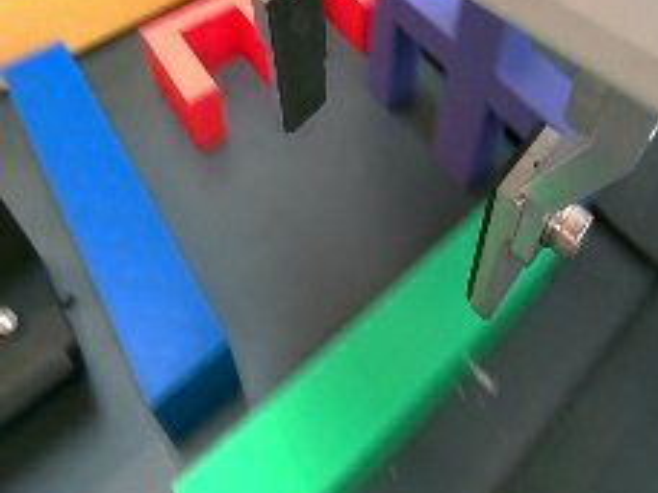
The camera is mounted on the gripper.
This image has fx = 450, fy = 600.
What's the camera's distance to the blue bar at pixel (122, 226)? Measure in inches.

8.6

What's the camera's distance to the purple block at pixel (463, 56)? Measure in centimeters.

24.7

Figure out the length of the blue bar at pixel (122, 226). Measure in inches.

7.8

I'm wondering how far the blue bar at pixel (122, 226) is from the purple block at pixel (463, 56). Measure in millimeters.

189

